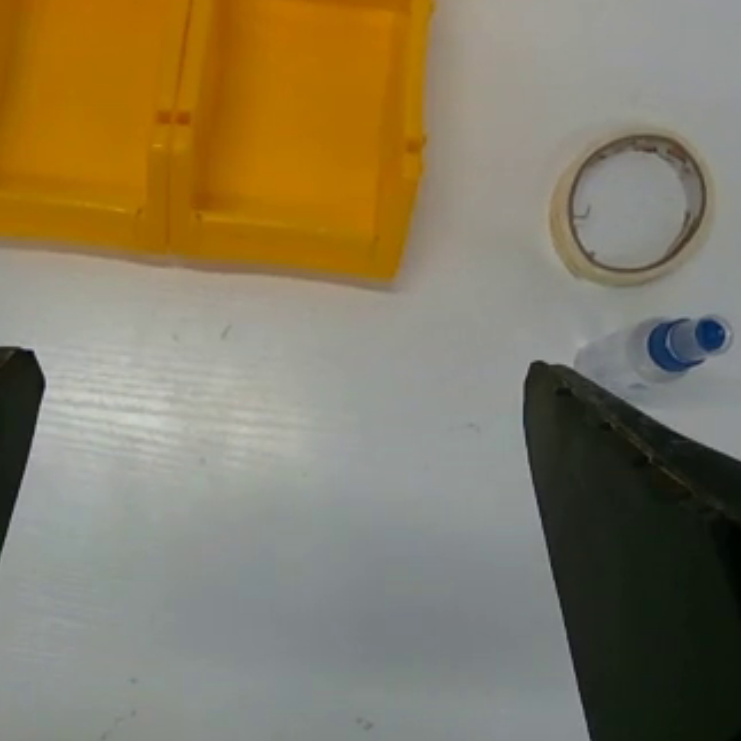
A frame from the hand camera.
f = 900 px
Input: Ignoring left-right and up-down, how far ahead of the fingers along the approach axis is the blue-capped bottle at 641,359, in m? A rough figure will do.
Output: 0.15 metres.
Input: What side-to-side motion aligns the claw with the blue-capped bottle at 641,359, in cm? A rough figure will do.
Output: 16 centimetres to the right.
